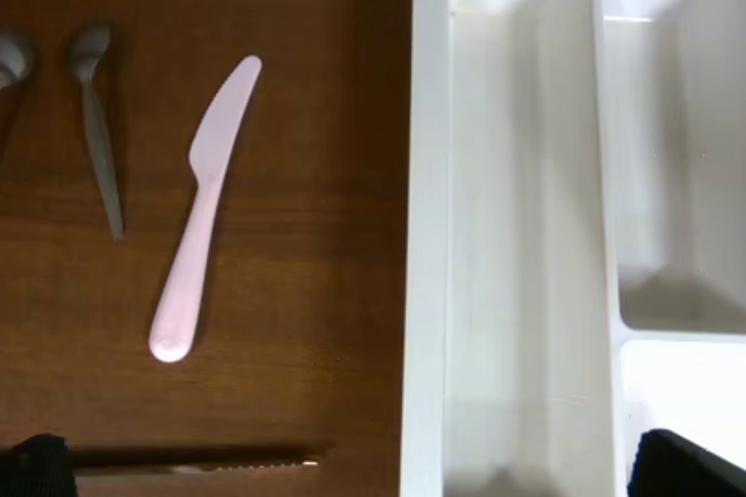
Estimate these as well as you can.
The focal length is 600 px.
Q: To end up at the large shiny steel spoon at (2, 55), should the pale pink plastic knife at (174, 326) be nudged left or right?
A: left
Q: The pale pink plastic knife at (174, 326) is the goal: which vertical direction on screen gets the large shiny steel spoon at (2, 55) there?
A: down
